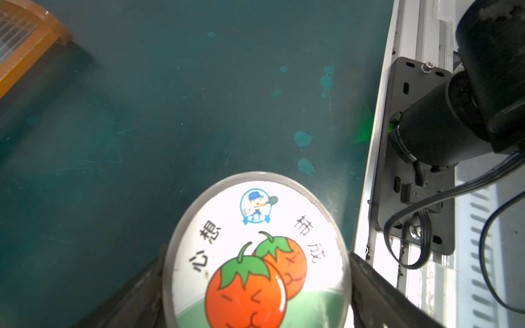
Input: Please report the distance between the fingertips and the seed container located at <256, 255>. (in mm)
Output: 17
